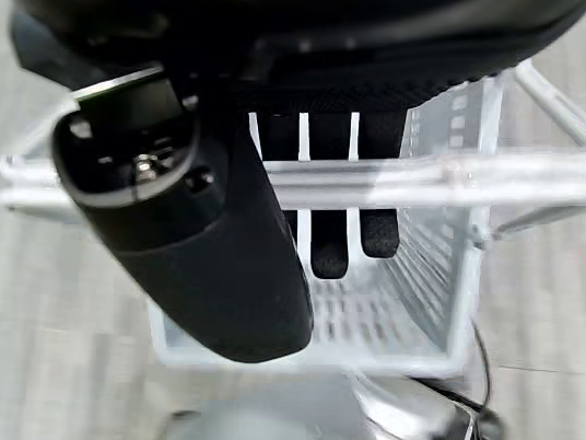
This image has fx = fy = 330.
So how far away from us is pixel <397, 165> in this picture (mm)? 101 mm
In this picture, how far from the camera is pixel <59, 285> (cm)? 69.3 cm
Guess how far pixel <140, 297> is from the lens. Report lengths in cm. 67.2 cm
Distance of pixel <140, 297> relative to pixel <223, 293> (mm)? 680 mm
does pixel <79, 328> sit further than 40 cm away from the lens Yes
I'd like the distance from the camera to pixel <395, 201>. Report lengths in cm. 10.4 cm
